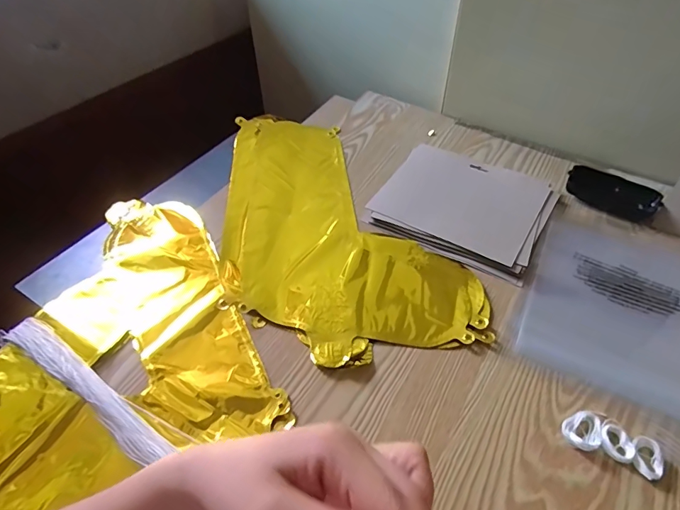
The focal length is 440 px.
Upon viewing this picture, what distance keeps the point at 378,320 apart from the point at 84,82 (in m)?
0.833

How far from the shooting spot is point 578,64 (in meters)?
0.644

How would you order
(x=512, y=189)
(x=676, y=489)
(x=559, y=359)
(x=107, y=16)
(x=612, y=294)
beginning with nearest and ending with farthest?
(x=676, y=489)
(x=559, y=359)
(x=612, y=294)
(x=512, y=189)
(x=107, y=16)

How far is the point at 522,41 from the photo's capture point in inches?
25.50

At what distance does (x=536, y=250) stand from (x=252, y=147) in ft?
1.382

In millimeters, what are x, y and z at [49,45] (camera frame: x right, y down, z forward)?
(-516, -371, 772)

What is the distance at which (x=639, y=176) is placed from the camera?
2.149 ft

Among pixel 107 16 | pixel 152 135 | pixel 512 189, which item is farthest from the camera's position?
pixel 152 135

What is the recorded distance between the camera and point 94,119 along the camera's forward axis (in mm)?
875

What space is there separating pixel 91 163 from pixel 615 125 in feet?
3.204

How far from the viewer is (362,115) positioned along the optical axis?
744 millimetres

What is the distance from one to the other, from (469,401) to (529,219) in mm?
266

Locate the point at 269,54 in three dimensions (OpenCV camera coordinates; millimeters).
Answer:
(-170, -484, 1053)

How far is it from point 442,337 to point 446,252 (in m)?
0.124

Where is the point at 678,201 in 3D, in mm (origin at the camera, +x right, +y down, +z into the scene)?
(423, -67, 544)

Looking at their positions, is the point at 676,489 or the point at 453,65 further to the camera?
the point at 453,65

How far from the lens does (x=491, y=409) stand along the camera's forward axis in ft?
1.303

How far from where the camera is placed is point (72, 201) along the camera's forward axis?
94.1cm

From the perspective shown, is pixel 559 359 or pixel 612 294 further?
pixel 612 294

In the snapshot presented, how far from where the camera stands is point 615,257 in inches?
20.60

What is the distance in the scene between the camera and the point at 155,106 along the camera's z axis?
1033mm

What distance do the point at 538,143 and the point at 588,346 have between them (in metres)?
0.388

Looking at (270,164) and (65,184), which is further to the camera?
(65,184)
